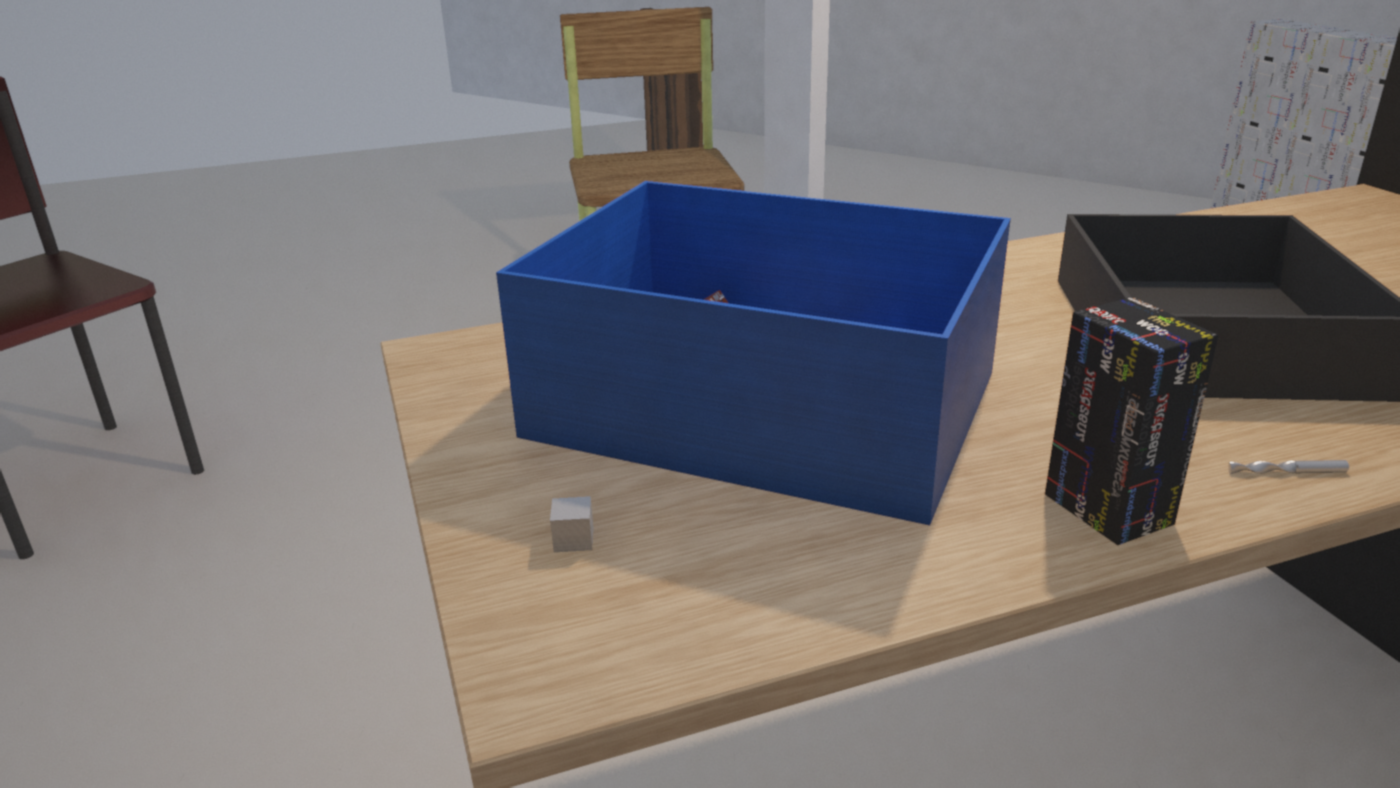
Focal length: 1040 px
**By how much does the camera's distance to the spot at (874, 246) exceed its distance to the box @ (1128, 417), in metres? A rough figure will do. Number only.**
0.30

**how about the bin @ (1247, 284), is it farther than 0.96 m from the camera**
Yes.

**What's the spatial distance between the box @ (1128, 417) and the bin @ (1247, 284), in metres? A rough figure will do. Number only.**
0.64

